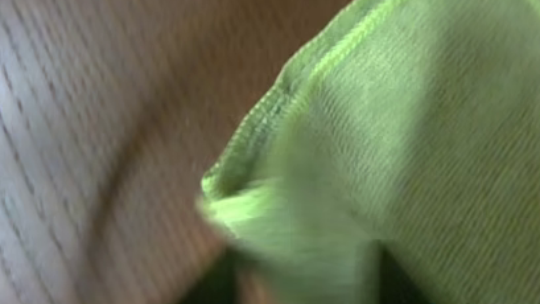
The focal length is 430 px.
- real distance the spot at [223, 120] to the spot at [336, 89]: 40 millimeters
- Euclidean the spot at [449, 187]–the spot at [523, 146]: 34 millimeters
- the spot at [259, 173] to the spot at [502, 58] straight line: 99 millimeters
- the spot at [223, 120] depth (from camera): 147 millimeters
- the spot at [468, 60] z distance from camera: 149 millimeters
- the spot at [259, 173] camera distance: 145 millimeters
